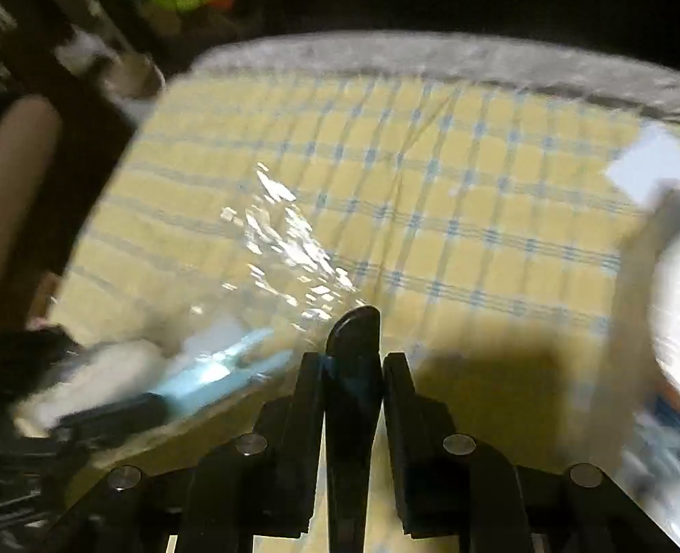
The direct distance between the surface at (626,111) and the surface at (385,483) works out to 340 millimetres.
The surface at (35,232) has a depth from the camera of 688 millimetres.
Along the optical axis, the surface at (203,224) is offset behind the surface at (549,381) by 125 millimetres.
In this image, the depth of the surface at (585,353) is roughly 226 millimetres.
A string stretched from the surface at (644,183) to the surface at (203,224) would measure 362 millimetres.
